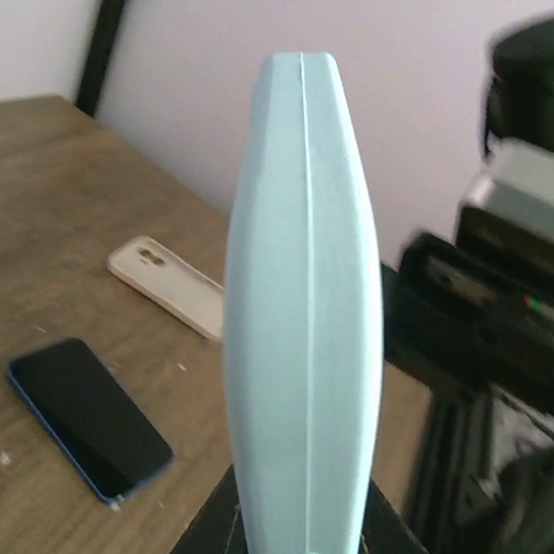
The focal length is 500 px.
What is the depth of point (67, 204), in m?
0.58
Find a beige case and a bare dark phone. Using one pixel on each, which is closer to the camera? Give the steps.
Beige case: pixel (167, 285), depth ≈ 56.1 cm
Bare dark phone: pixel (85, 420), depth ≈ 40.1 cm
Compare the depths: 40.1 < 56.1
Closer: bare dark phone
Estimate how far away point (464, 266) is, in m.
0.21
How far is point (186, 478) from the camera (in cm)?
41.8
